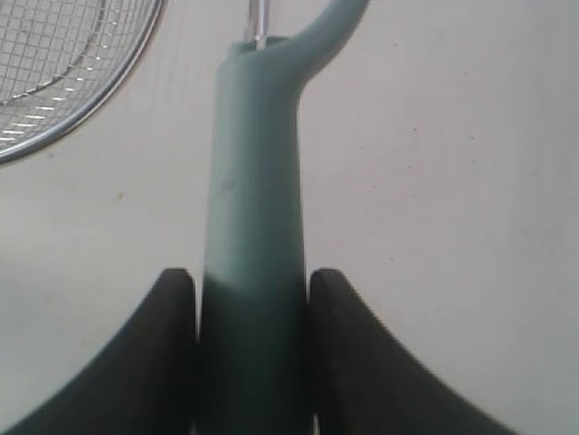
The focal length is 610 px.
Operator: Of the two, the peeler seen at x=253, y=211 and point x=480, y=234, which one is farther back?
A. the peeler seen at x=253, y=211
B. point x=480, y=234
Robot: B
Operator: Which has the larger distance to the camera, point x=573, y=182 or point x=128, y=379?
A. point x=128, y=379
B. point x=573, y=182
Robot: B
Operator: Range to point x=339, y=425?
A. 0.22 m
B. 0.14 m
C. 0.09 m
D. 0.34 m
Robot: C
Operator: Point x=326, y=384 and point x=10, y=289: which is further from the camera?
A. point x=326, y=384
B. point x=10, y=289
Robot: B
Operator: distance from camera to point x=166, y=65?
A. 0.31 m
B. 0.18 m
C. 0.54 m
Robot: A
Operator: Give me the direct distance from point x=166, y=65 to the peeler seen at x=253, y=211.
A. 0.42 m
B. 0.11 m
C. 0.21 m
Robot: C
